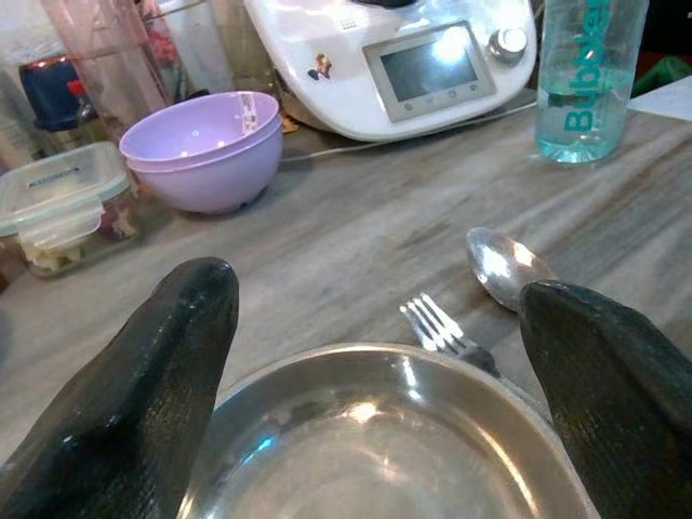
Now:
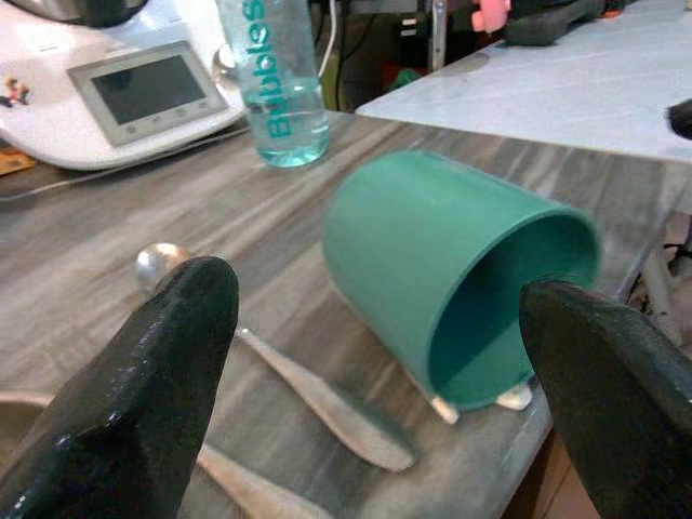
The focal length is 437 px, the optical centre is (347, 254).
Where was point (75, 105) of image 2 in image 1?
[365, 80]
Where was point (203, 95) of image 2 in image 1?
[475, 77]
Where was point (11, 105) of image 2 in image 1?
[317, 78]
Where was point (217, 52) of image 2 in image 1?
[496, 33]
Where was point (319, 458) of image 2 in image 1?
out of view
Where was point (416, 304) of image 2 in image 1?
out of view
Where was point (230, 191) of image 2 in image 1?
[510, 180]
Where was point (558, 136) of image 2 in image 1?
out of view
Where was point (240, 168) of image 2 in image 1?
[511, 156]
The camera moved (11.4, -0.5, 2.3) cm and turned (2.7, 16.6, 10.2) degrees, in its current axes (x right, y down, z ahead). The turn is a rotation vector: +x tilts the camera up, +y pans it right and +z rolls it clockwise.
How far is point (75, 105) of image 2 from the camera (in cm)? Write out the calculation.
Same point in image 1: (365, 80)
Lens distortion: small
Without the rotation = (365, 80) rotated by (-2.7, -16.6, -10.2) degrees = (207, 108)
Parallax in x = 207 - 75 = 132 px
Pixels from centre = 207 - 347 = -140 px
Depth = (focal length * move right - pixels from centre * move ahead) / parallax = (437 * 11.4 - (-140) * 2.3) / 132 = (4981.8 - (-322)) / 132 = 5303.8 / 132 = 40.2 cm
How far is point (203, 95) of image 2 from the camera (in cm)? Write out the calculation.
Same point in image 1: (475, 77)
Lens distortion: small
Without the rotation = (475, 77) rotated by (-2.7, -16.6, -10.2) degrees = (315, 98)
Parallax in x = 315 - 203 = 112 px
Pixels from centre = 315 - 347 = -32 px
Depth = (focal length * move right - pixels from centre * move ahead) / parallax = (437 * 11.4 - (-32) * 2.3) / 112 = (4981.8 - (-73.6)) / 112 = 5055.4 / 112 = 45.1 cm
